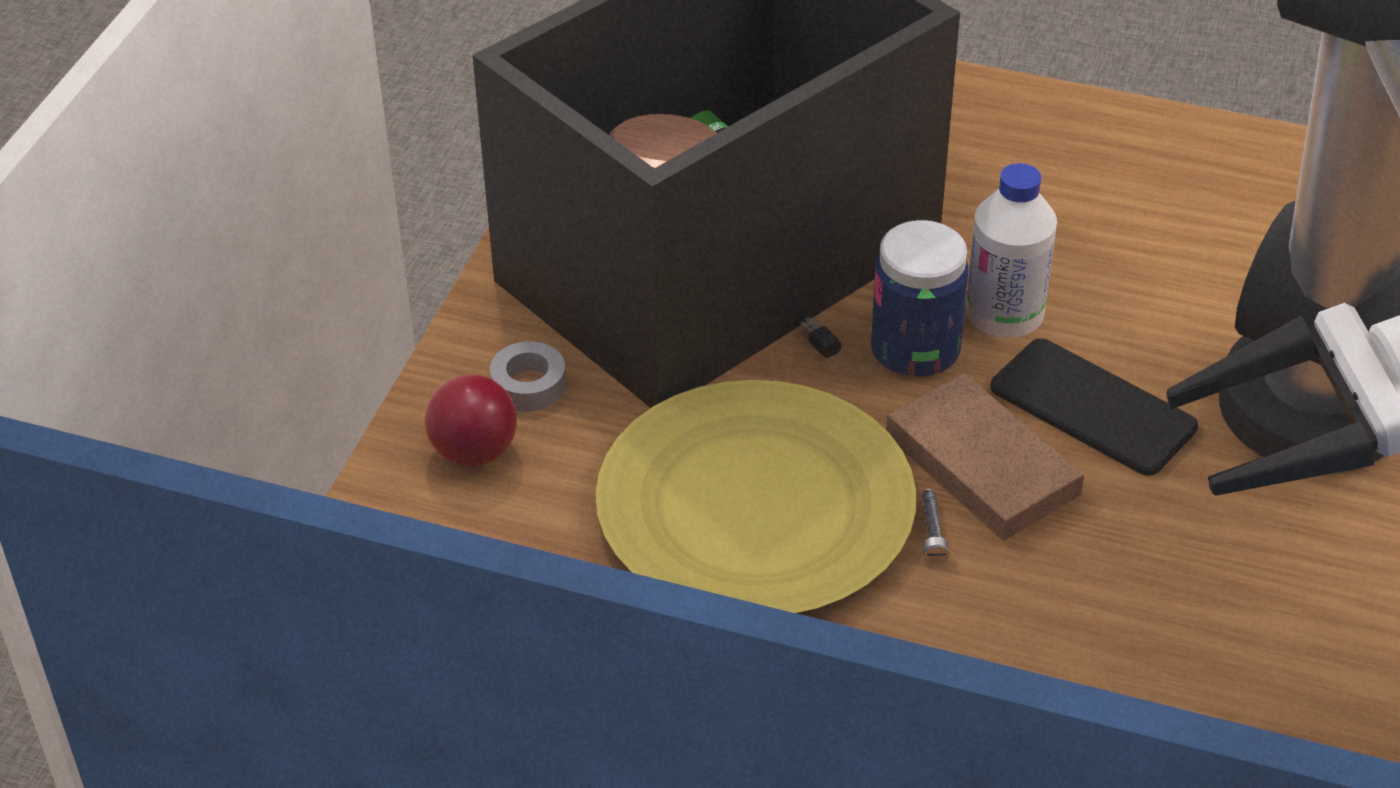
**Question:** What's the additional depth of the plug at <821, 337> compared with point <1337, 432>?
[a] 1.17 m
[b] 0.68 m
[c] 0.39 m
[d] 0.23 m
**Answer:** c

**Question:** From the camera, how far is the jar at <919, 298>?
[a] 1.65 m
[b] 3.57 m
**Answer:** a

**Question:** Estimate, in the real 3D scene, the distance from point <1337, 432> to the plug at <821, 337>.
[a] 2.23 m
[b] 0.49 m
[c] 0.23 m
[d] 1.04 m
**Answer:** b

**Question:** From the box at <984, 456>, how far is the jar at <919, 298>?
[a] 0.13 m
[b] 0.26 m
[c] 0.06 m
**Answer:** a

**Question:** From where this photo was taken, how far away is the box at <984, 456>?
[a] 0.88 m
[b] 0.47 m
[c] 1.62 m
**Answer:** c

